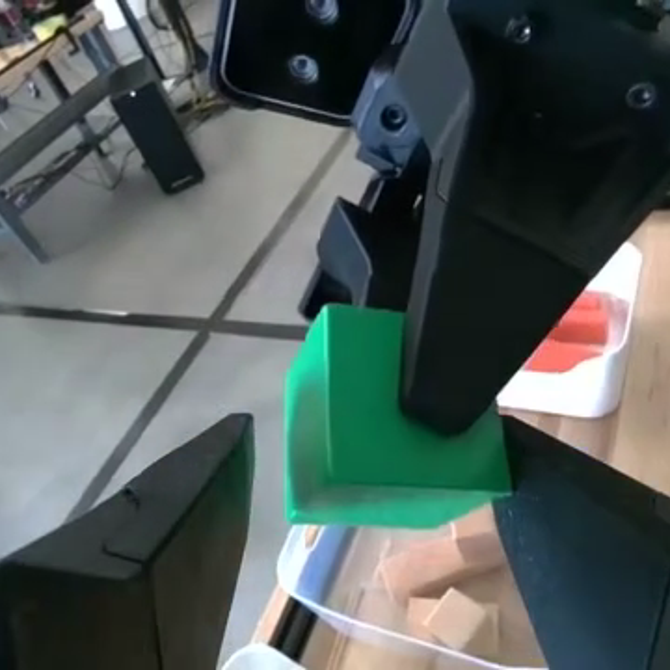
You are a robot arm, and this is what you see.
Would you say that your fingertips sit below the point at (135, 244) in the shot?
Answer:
yes
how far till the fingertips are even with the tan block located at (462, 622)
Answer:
20.0 centimeters
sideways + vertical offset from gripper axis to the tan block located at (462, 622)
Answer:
7.7 centimeters to the right; 24.2 centimeters down
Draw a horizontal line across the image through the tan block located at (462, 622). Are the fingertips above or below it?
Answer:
above
